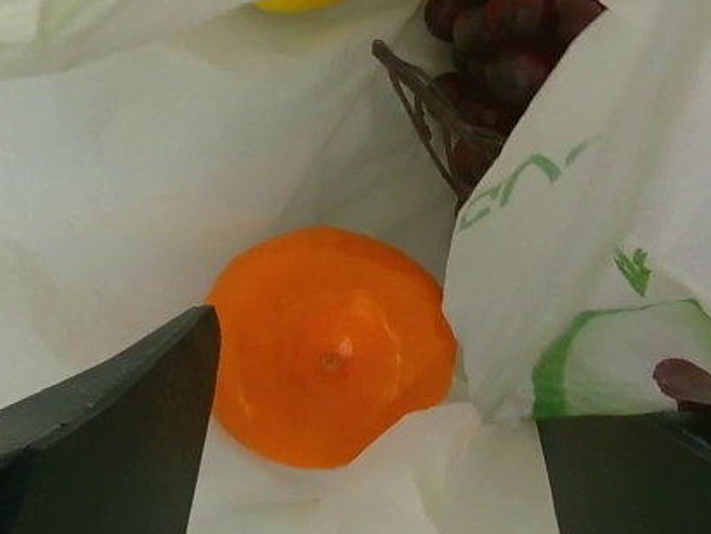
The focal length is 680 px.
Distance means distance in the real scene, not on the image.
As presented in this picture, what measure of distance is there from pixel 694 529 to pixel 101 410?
73 mm

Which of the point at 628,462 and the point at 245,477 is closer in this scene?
the point at 628,462

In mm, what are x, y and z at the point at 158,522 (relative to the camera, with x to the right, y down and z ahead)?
(-33, 42, 114)

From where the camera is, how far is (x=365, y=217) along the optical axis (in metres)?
0.27

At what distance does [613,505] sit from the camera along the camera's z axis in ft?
0.32

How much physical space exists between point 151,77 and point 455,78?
0.377 ft

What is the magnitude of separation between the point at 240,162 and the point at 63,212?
66mm

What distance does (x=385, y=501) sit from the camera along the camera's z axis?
10.51 inches

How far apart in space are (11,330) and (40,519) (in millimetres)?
186

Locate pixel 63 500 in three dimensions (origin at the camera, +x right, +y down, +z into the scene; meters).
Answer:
(-0.034, 0.027, 0.080)

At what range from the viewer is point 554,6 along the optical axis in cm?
22.7

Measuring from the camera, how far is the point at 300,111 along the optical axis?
26.4 centimetres

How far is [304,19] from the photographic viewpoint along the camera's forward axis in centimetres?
26.5

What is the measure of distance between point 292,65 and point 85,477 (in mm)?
207

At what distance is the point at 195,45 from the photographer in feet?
0.84

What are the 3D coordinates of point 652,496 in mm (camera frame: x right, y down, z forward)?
(36, 28, 83)

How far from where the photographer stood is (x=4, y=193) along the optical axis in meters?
0.24

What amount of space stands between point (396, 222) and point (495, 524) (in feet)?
0.42

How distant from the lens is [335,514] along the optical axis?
0.861 ft

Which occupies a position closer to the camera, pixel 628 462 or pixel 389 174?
pixel 628 462
